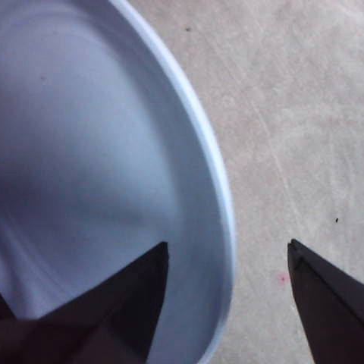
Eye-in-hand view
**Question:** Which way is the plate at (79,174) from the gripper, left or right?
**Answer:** left

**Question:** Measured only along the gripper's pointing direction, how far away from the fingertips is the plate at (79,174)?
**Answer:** 5.2cm

